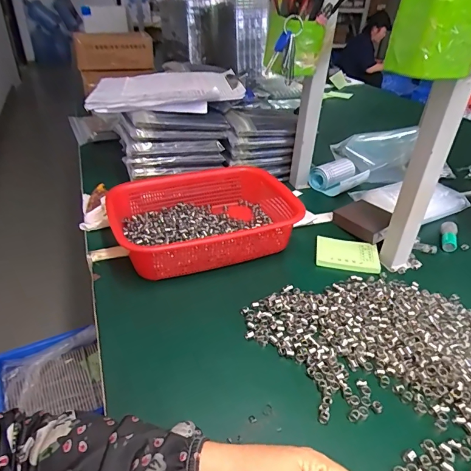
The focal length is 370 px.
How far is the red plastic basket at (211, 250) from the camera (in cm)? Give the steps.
Opposite edges: (114, 238), (303, 204)
Real span ≈ 31.3 cm
Span in pixels = √((303 - 114)² + (238 - 204)²) = 192 px
Depth = focal length · real span / span in pixels = 370 · 31.3 / 192 = 60.3 cm
